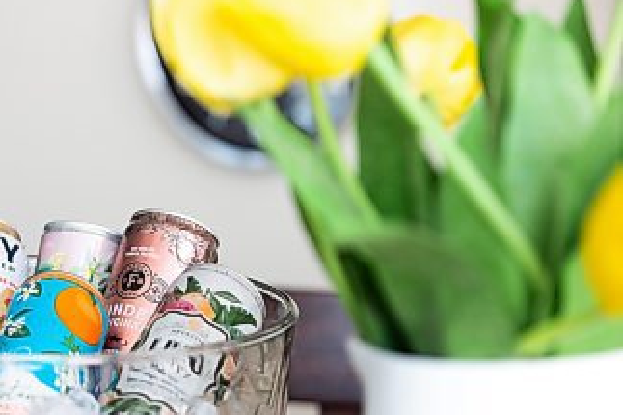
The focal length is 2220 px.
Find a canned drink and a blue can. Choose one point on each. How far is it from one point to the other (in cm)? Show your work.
Canned drink: at (172, 400), depth ≈ 112.3 cm
Blue can: at (54, 327), depth ≈ 119.3 cm
Difference in the image plane ≈ 7.2 cm
Depth difference = 119.3 - 112.3 = 7.0 cm
Total distance = √(difference in the image plane² + depth difference²) = √(7.2² + 7.0²) = 10.0 cm
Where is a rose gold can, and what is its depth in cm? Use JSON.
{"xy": [151, 269], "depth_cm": 129.9}
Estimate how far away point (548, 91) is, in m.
0.936
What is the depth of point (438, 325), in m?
0.927
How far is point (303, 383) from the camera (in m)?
1.849
